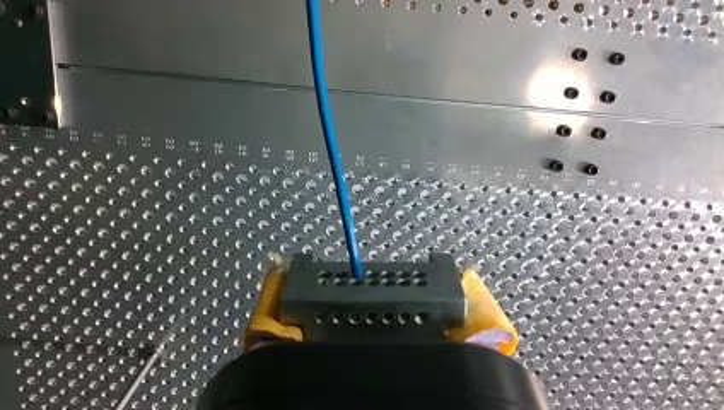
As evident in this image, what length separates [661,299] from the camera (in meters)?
0.481

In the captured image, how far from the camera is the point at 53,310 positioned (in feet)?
1.575

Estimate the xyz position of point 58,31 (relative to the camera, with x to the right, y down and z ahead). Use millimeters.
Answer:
(-240, -147, 404)

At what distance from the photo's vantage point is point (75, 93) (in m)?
0.419

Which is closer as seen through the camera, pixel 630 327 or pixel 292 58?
pixel 292 58

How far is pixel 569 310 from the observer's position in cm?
48.3

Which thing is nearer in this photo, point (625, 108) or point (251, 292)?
point (625, 108)

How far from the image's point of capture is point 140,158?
43.6 cm

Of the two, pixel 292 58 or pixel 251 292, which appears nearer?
pixel 292 58

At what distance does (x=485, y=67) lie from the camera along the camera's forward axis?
0.415m

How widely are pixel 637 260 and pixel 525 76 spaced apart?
20.0 cm

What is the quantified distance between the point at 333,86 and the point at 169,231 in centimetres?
19.3

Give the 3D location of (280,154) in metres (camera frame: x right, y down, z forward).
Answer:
(-0.071, -0.055, 0.436)

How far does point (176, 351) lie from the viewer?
1.625ft

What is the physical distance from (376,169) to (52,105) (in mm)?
269

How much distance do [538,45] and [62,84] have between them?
15.10 inches

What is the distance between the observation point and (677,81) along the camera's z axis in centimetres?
41.8

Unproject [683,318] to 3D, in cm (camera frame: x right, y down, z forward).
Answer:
(30.2, 9.4, 48.8)

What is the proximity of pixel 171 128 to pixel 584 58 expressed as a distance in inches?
13.35

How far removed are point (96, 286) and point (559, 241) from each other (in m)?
0.423

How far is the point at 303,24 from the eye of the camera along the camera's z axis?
404 mm
